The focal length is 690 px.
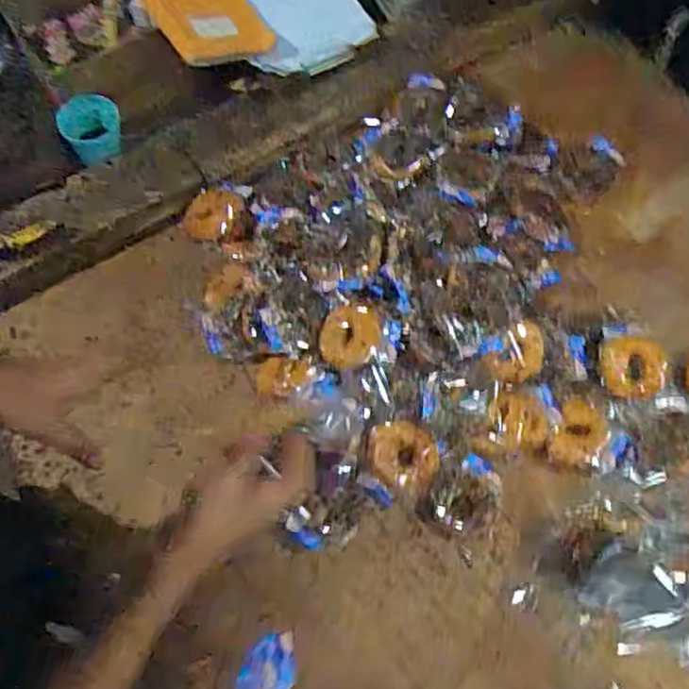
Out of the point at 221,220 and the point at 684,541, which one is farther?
the point at 221,220

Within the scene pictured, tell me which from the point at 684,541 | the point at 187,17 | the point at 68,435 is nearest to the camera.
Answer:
the point at 684,541

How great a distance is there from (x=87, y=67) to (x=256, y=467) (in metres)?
0.795

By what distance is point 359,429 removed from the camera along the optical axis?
2.838ft

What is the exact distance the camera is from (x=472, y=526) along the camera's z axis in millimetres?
851

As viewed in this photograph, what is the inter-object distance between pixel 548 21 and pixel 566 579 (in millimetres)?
923

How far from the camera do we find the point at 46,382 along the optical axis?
3.052 ft

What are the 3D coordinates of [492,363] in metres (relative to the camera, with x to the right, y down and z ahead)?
(0.188, 0.025, 0.875)

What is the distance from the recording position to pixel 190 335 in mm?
941

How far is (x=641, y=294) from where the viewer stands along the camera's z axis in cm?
98.4

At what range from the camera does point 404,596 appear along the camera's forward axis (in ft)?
2.717

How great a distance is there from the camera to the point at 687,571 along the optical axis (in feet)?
2.563

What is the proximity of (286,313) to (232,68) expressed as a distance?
41.6cm

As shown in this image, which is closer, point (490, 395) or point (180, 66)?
point (490, 395)

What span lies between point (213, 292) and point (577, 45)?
79.7 centimetres

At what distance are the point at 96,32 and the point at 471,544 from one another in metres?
0.953

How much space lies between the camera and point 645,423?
890 millimetres

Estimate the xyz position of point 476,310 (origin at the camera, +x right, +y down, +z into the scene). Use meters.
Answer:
(0.171, -0.045, 0.891)

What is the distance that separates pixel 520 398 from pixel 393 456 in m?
0.175

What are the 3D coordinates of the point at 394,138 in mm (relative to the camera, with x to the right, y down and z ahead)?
(77, -316, 1053)

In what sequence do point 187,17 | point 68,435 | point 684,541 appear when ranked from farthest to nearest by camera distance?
point 187,17
point 68,435
point 684,541

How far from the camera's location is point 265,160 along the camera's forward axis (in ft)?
3.477

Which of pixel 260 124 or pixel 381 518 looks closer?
pixel 381 518
